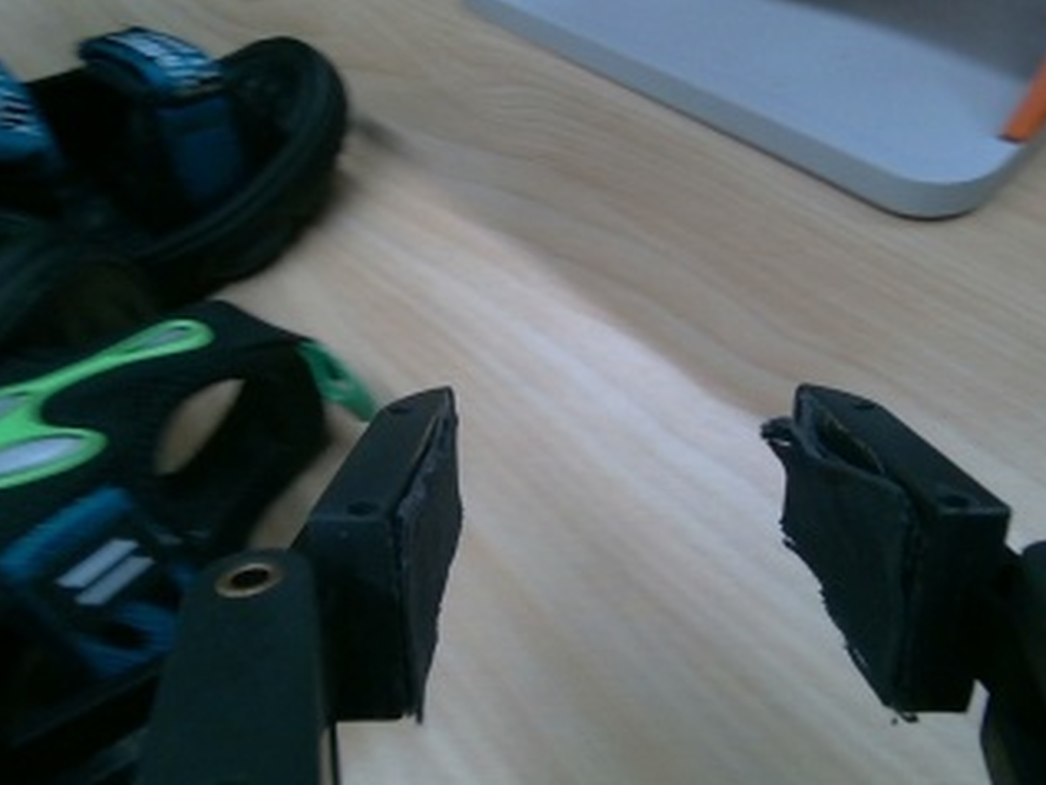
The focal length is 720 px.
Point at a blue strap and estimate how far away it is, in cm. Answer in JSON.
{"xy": [153, 67], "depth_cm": 20.0}
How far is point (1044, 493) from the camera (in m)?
0.163
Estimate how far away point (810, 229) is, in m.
0.216
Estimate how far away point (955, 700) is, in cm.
7.6
